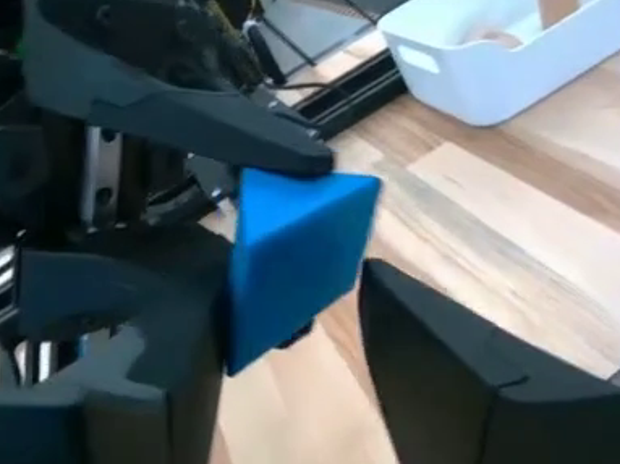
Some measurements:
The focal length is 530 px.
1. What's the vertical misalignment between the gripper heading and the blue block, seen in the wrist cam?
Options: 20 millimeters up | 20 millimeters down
20 millimeters up
